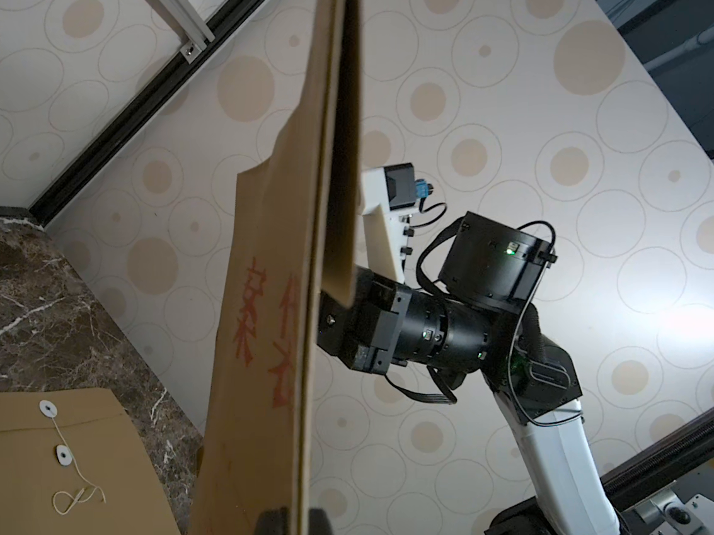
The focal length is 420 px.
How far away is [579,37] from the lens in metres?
0.766

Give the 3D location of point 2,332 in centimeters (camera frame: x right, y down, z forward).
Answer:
(-46.0, 7.8, 47.8)

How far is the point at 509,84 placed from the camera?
30.25 inches

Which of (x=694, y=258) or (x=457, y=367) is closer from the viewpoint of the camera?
(x=457, y=367)

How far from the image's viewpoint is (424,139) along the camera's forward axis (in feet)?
2.528

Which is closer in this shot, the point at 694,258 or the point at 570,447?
the point at 570,447

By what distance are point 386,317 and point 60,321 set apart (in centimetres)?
55.3

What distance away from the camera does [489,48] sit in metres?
0.764

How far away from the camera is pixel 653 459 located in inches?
31.27

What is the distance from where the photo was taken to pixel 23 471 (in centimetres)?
39.1

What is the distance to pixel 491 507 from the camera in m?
0.817

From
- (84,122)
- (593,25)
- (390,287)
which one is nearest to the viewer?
(390,287)

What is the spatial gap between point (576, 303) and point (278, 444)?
0.809 meters

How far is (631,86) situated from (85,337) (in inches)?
37.58

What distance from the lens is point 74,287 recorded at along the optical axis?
66.3 cm

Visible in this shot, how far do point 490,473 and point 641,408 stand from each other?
0.900ft

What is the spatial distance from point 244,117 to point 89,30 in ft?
0.897

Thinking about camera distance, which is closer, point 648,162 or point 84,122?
point 84,122

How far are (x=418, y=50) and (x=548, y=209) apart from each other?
33.5 centimetres

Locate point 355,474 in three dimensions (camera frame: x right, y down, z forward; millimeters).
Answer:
(-8, 377, 810)

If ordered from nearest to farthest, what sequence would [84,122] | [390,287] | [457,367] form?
[390,287]
[457,367]
[84,122]

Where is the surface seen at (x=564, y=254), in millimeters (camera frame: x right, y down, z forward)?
(342, -17, 788)

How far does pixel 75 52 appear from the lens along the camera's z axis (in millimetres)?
548
